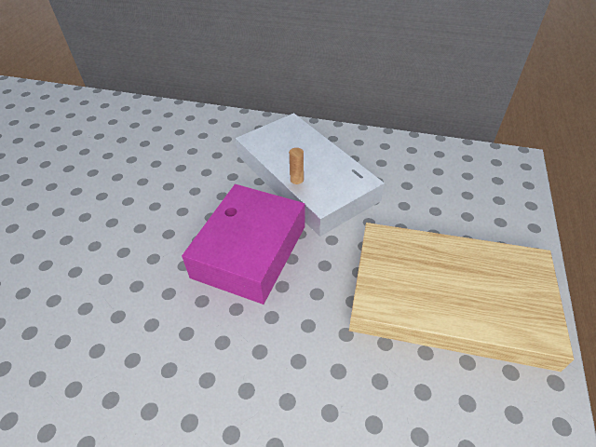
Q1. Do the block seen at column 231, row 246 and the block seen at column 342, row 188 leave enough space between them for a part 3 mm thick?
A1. Yes

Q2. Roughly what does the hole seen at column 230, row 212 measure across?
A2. About 16 mm

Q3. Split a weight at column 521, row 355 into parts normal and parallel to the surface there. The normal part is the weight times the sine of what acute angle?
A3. About 0°

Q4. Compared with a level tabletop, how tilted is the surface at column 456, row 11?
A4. About 90°

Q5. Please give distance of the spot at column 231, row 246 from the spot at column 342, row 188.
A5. About 180 mm

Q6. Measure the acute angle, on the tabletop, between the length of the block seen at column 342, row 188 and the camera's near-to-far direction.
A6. About 35°

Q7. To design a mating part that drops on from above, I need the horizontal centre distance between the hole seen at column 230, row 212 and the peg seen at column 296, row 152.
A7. About 112 mm

